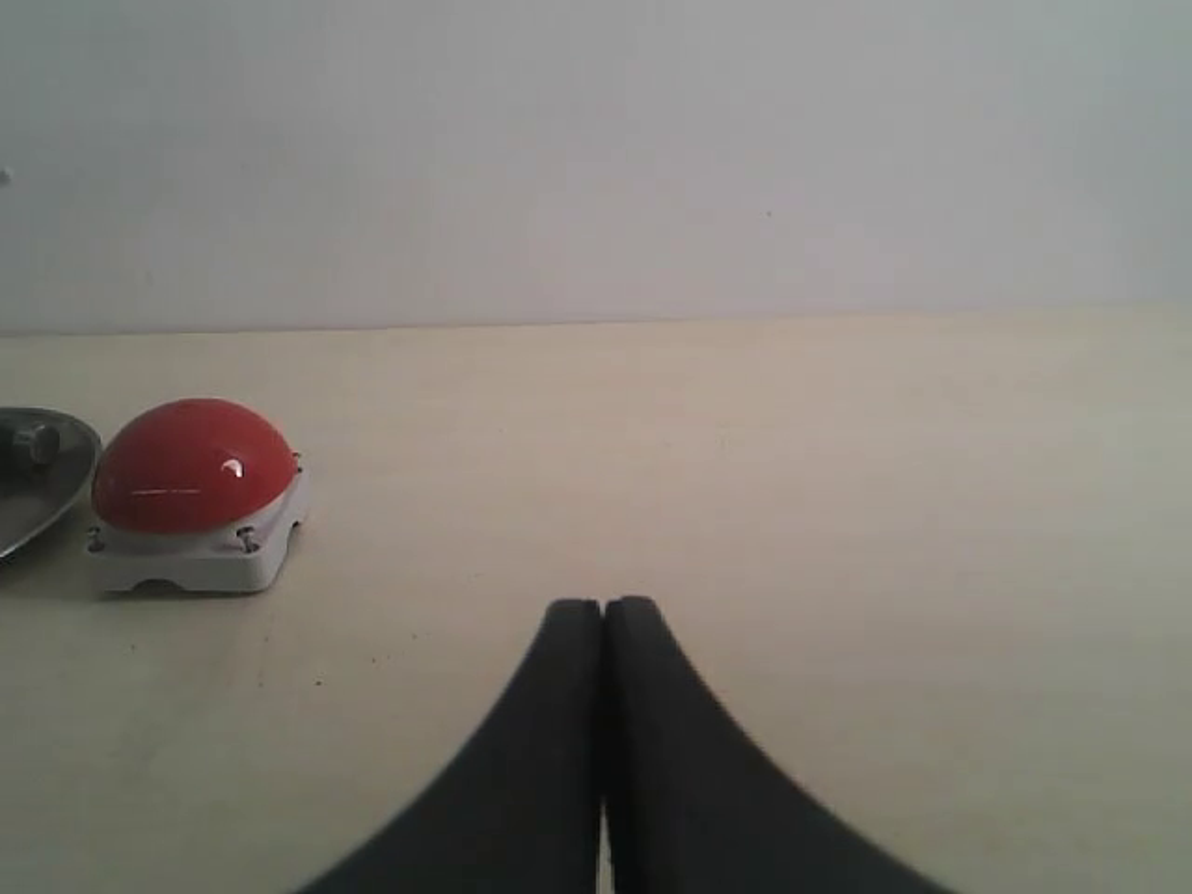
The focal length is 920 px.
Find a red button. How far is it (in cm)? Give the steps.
Position in the image: (196, 464)
Edge pixels: (193, 399), (193, 531)
Span in the image = 531 − 399 = 132 px
Real span ≈ 6.0 cm
Depth = focal length × real span / span in the image = 920 × 6.0 / 132 = 41.8 cm
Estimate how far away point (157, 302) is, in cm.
67.8
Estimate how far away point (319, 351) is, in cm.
65.2
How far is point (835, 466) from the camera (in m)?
0.502
